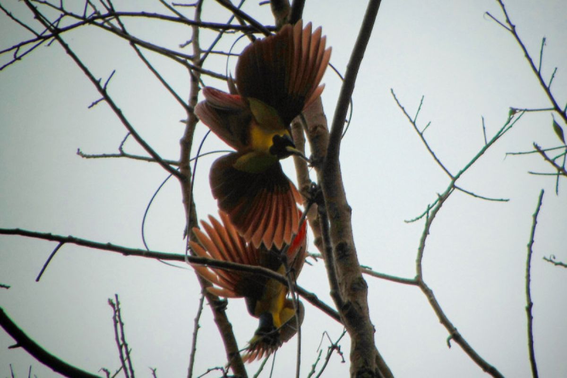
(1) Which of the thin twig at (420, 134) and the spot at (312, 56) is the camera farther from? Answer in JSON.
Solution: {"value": "thin twig at (420, 134)"}
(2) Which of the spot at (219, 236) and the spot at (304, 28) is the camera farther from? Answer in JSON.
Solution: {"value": "spot at (219, 236)"}
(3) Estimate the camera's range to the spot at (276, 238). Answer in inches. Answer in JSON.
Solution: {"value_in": 38.6}
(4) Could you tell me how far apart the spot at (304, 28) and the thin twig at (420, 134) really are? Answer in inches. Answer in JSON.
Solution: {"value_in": 15.5}
